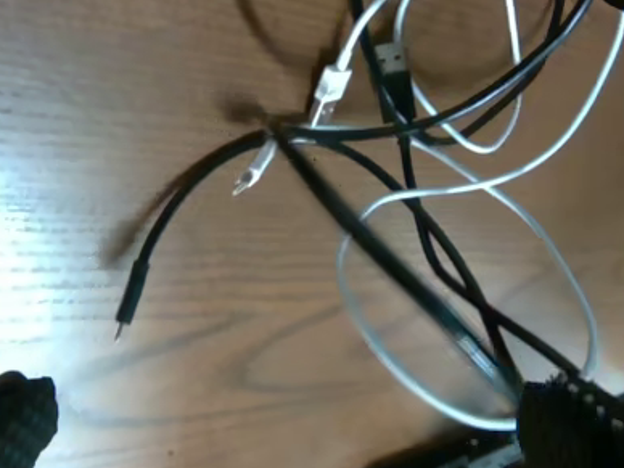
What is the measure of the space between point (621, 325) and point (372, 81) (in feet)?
1.828

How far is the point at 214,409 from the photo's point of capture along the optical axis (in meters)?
0.300

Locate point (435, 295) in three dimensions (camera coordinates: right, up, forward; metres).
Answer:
(0.083, -0.041, 0.361)

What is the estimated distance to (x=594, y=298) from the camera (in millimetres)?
533

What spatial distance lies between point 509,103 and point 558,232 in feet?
0.545

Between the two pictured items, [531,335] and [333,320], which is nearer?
[333,320]

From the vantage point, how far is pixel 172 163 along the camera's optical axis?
0.660 ft

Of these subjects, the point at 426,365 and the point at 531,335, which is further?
the point at 531,335

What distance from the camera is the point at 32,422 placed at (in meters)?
0.085

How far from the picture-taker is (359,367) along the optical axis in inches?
14.23

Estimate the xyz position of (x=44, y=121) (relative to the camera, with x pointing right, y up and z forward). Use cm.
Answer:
(-8.8, 3.7, 16.7)

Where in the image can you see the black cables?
[428,254]

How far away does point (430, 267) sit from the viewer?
340 millimetres

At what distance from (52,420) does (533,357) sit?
0.517m

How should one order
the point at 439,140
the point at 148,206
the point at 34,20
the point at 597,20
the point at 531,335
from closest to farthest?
the point at 34,20, the point at 148,206, the point at 439,140, the point at 597,20, the point at 531,335

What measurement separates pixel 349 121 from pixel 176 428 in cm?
19.2

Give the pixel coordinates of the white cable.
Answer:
[549,243]

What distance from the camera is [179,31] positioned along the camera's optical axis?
17.5 centimetres

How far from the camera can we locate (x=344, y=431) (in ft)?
1.313
